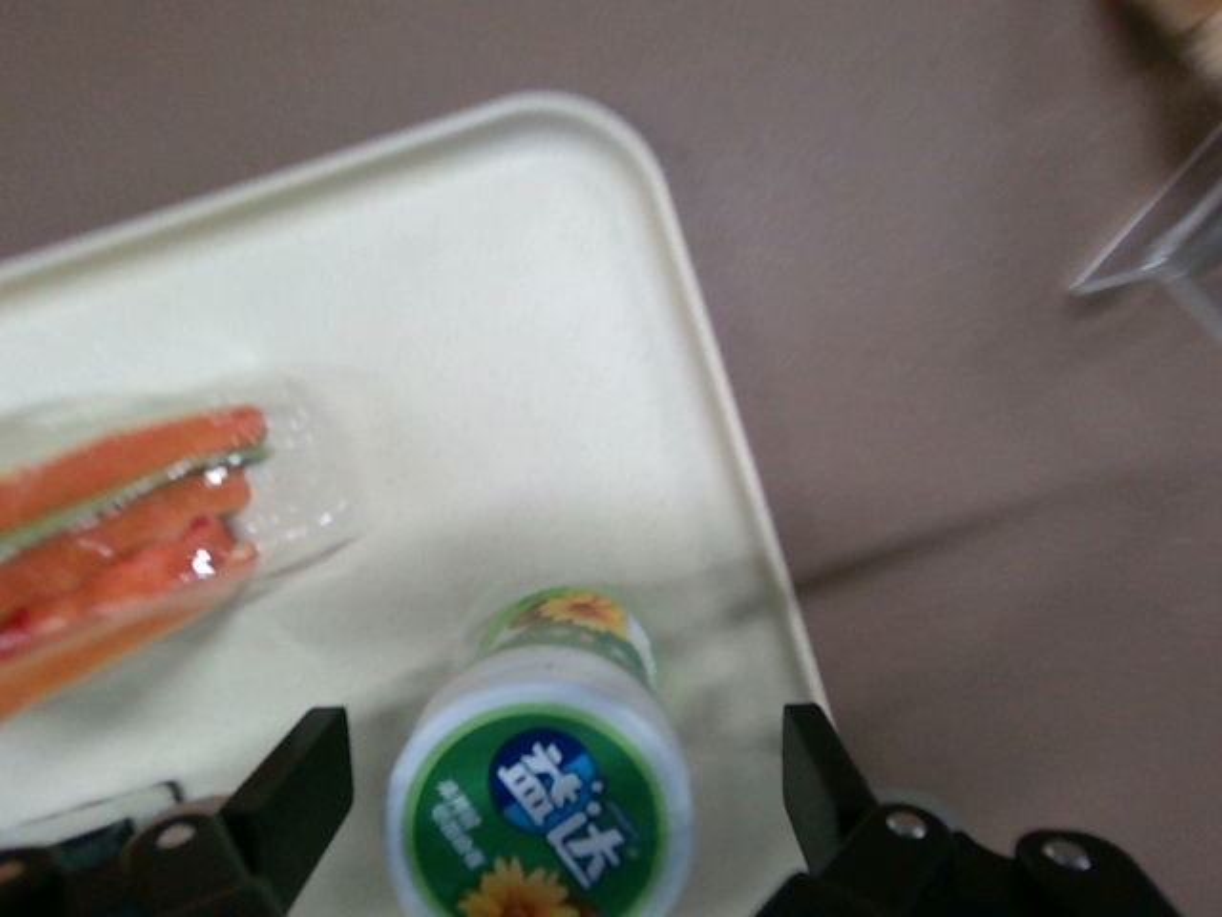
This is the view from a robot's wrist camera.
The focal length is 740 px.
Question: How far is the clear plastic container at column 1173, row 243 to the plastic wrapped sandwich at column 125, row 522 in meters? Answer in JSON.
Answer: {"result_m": 0.277}

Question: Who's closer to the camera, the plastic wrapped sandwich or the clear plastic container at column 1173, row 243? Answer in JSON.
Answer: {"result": "plastic wrapped sandwich"}

